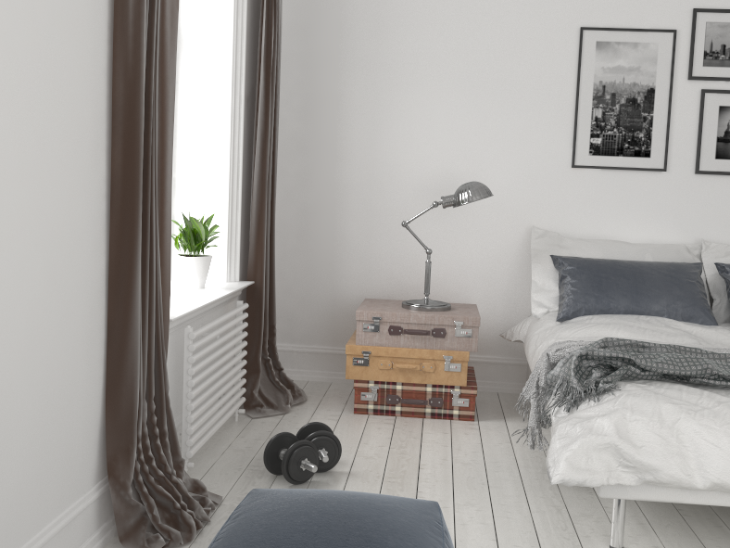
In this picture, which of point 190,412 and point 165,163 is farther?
point 190,412

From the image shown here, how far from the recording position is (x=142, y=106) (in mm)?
2586

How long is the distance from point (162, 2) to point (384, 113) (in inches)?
88.8

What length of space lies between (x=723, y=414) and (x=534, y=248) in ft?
6.90

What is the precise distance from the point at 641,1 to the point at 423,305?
2.18m

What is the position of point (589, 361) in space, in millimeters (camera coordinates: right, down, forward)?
(839, 325, 3056)

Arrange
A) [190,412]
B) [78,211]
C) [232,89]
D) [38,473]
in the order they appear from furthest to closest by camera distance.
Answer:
[232,89] → [190,412] → [78,211] → [38,473]

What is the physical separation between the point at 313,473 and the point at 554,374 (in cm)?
104

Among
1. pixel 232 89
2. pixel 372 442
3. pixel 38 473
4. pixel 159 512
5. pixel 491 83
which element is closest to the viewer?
pixel 38 473

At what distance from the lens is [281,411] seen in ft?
14.1

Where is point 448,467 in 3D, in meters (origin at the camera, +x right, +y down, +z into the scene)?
(0.36, 0.84, 3.56)

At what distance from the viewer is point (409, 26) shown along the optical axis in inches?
190

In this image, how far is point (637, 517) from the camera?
10.1 feet

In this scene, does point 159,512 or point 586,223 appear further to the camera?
point 586,223

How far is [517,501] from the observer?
320 centimetres

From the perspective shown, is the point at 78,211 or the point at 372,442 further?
the point at 372,442

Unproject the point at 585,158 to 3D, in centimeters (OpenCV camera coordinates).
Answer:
(130, -68, 480)

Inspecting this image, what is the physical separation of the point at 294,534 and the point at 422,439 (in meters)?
2.16

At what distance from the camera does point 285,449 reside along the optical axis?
338 cm

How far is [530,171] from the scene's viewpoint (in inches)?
191

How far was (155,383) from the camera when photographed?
2.88m

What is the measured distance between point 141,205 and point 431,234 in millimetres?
2565

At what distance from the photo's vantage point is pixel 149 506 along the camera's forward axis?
2.68 metres
